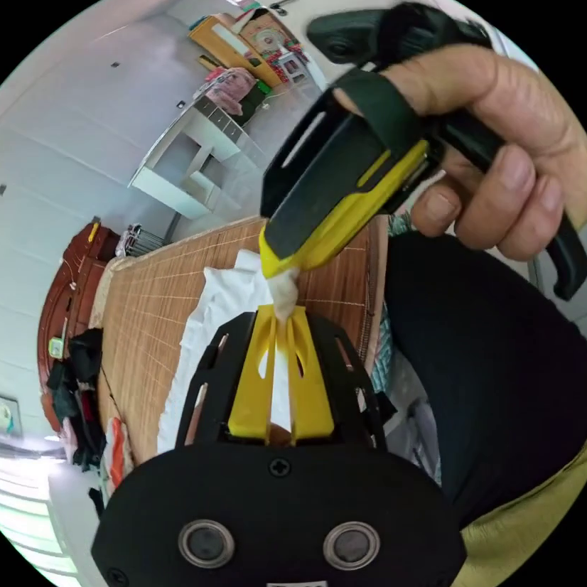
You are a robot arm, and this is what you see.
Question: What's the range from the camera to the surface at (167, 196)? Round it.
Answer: 75 in.

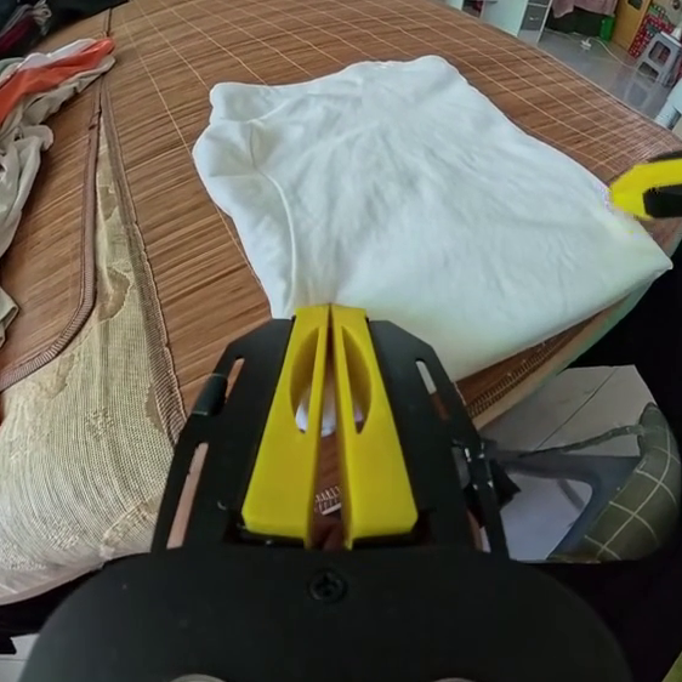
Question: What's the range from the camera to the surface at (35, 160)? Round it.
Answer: 13 in.

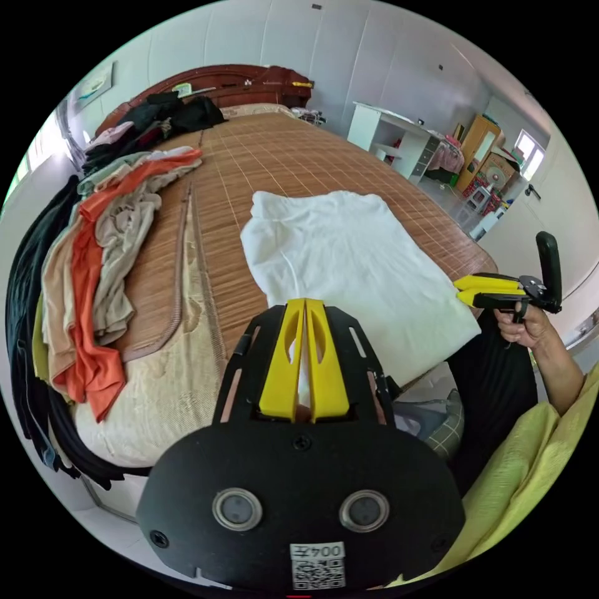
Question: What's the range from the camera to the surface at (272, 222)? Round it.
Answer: 12 in.

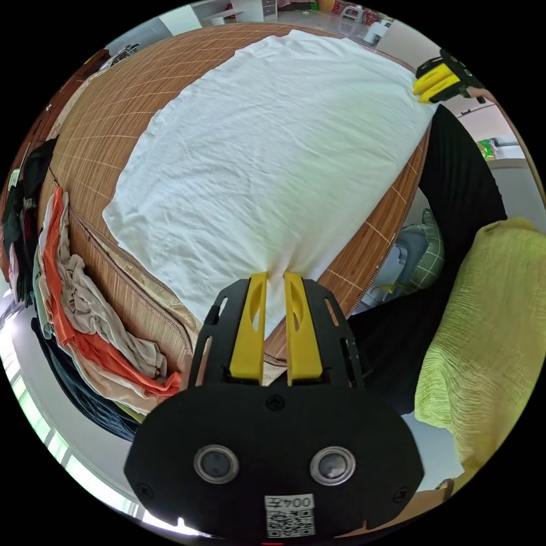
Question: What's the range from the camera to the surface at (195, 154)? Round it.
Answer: 7 in.

